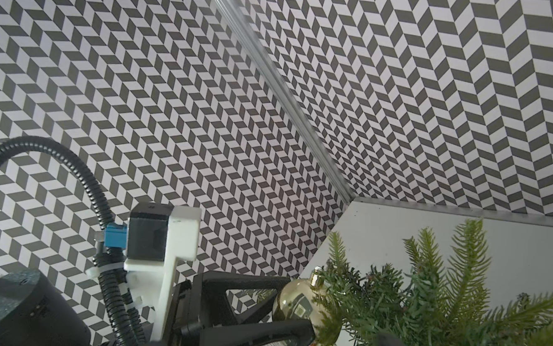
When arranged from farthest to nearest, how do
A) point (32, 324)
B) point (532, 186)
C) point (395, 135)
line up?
point (395, 135)
point (532, 186)
point (32, 324)

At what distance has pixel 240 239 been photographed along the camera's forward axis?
0.755m

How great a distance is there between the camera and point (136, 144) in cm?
59.4

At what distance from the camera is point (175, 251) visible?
0.180m

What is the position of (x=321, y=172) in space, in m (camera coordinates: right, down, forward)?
(0.137, 0.002, 0.903)

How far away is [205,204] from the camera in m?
0.692

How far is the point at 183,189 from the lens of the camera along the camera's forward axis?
2.157 ft

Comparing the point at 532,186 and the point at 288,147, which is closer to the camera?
the point at 532,186

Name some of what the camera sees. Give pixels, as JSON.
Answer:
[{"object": "gold ornament", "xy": [300, 313]}]

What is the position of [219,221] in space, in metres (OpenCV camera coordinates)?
(-0.150, 0.122, 0.718)

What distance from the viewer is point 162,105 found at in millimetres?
624

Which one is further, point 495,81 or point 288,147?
point 288,147

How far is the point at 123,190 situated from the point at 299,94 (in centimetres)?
48.9

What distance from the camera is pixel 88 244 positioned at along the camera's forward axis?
547 millimetres

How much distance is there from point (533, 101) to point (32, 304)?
0.594 metres

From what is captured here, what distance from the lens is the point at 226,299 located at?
23.6 cm

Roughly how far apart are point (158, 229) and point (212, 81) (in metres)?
0.578

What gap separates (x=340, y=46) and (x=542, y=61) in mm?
291
